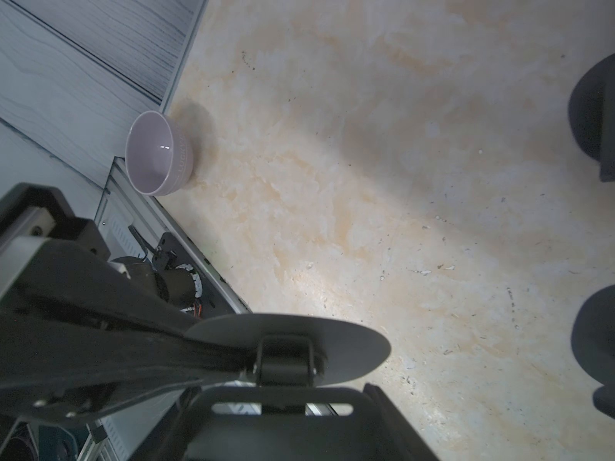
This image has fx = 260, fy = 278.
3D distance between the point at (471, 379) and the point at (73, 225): 33 centimeters
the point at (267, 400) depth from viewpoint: 7 centimeters
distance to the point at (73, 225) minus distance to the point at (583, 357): -13 centimeters
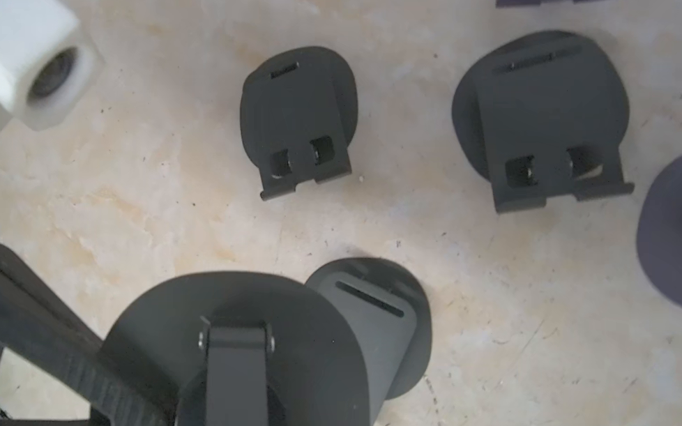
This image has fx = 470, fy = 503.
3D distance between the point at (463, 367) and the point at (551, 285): 6 centimeters
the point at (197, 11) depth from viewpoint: 35 centimeters
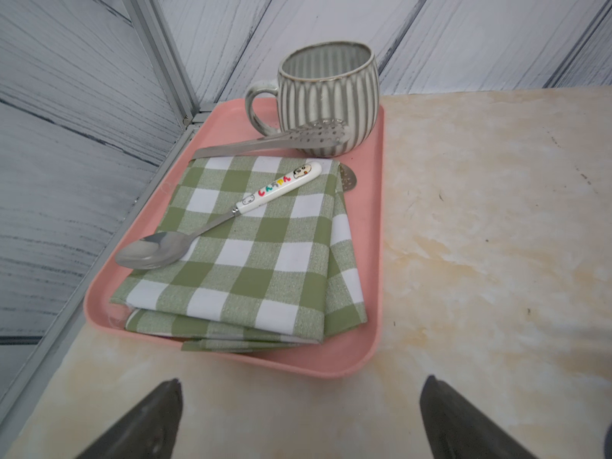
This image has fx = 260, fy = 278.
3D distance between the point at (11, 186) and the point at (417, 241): 36 centimeters
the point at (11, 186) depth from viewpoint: 23 centimeters
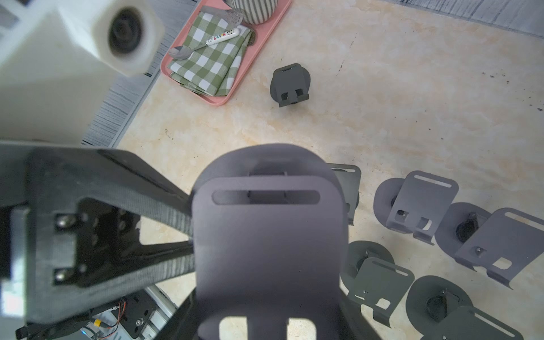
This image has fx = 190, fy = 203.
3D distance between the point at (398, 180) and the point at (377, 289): 17 centimeters
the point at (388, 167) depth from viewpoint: 32 centimeters
